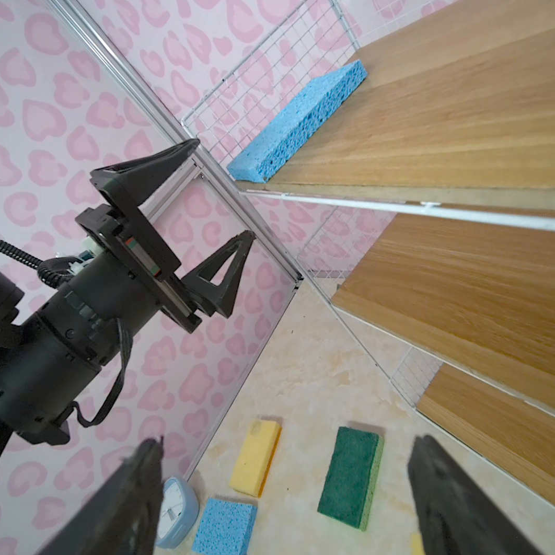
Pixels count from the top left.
Prompt: Scanning the image like a line of Arabic text, which would you come to first, the green sponge at 348,491 or the blue sponge at 222,532?
Response: the green sponge

Prompt: From the camera, which is not to the left of the other, the green sponge at 348,491 or the yellow sponge at 247,480?
Response: the green sponge

